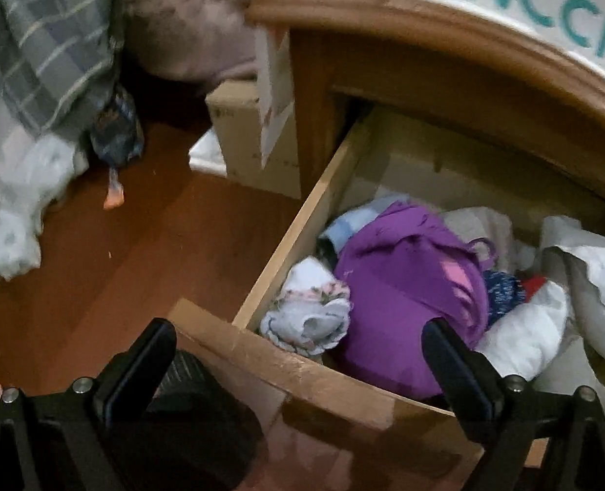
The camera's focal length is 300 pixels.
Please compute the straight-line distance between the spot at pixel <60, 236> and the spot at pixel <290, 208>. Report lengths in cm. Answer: About 66.6 centimetres
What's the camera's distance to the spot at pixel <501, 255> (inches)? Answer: About 9.3 inches
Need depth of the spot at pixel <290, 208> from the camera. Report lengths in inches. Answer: About 26.0 inches
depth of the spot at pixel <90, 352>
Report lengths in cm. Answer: About 48.2 centimetres
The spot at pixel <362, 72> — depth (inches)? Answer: About 7.5 inches
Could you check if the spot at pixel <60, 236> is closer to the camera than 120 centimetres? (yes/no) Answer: Yes
